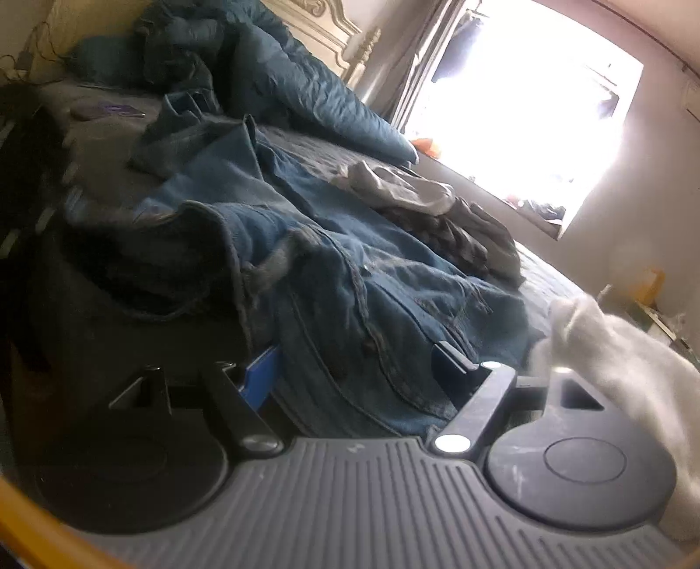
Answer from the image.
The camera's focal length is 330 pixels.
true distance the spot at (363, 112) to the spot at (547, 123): 1.96 meters.
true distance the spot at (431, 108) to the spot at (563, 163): 1.24 meters.
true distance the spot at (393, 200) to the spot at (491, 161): 2.35 meters.
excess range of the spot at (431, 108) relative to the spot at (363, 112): 1.39 meters.
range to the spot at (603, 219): 1.76 meters.
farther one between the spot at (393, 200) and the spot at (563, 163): The spot at (563, 163).
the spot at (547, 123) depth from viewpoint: 2.16 meters.
